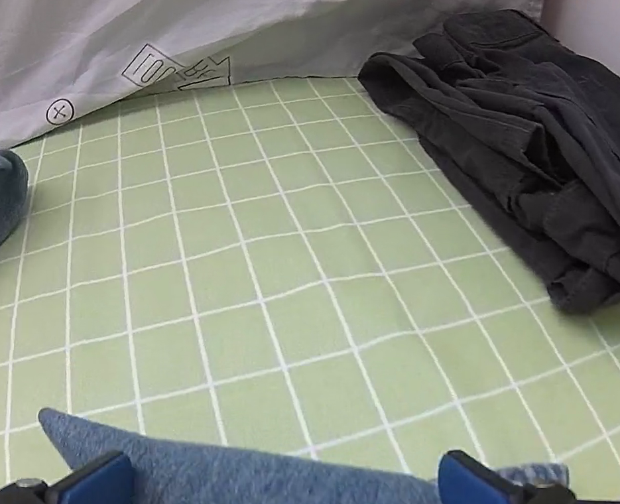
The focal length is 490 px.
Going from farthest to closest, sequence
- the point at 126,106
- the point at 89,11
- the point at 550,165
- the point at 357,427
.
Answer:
the point at 126,106
the point at 89,11
the point at 550,165
the point at 357,427

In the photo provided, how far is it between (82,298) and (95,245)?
0.047m

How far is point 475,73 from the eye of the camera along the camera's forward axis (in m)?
0.391

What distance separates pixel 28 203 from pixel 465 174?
33.2 cm

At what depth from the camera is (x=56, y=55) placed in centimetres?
39.8

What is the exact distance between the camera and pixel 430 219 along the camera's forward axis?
0.329 meters

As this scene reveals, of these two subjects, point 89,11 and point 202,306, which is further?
point 89,11

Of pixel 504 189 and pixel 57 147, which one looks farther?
pixel 57 147

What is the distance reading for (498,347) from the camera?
10.00 inches

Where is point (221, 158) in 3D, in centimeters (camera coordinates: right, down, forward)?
(-6.8, -7.4, 37.9)

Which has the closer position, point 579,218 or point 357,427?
point 357,427

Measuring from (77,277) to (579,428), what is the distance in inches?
11.98

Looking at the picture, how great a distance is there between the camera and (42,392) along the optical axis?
8.90 inches

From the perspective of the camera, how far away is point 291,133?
1.334 feet

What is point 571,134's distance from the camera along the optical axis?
27.0 centimetres

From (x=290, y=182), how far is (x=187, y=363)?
0.164 m

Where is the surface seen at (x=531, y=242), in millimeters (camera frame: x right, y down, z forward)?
(141, -10, 294)

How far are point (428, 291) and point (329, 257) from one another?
0.063 meters

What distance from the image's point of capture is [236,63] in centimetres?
45.8

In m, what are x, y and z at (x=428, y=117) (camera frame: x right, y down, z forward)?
(0.093, -0.108, 0.375)

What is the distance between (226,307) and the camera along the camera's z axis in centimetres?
27.0

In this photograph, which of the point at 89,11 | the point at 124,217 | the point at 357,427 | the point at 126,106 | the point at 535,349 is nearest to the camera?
the point at 357,427

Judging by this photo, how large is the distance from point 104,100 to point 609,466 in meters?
0.479
